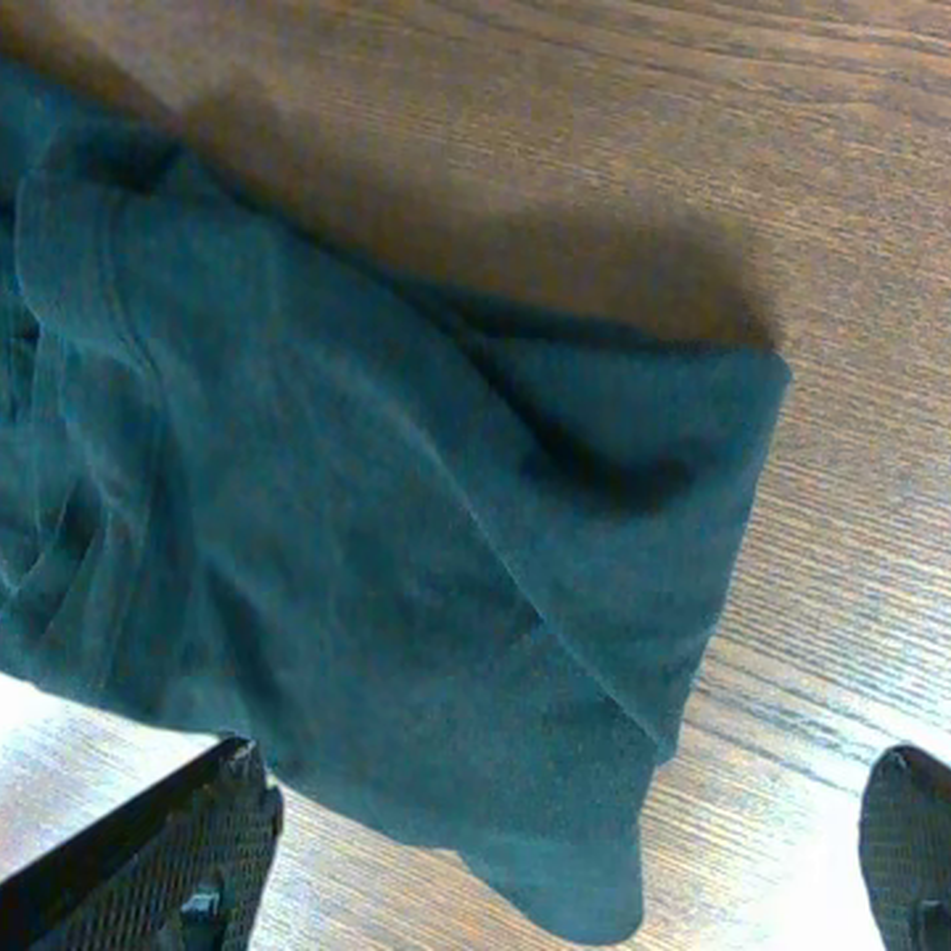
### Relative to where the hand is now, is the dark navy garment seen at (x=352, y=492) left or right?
Left

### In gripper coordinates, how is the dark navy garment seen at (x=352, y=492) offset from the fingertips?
Left 6.0 centimeters, down 3.2 centimeters and forward 14.1 centimeters

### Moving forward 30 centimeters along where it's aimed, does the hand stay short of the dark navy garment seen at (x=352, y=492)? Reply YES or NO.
NO

